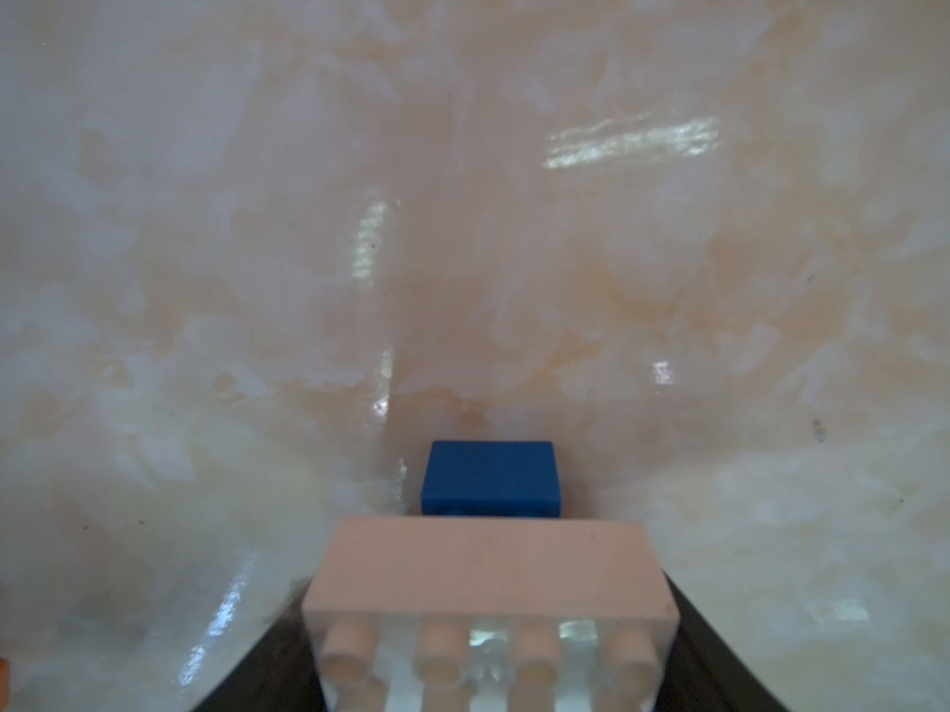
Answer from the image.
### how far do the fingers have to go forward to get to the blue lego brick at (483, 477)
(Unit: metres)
Estimated 0.010 metres.

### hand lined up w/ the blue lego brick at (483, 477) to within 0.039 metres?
yep

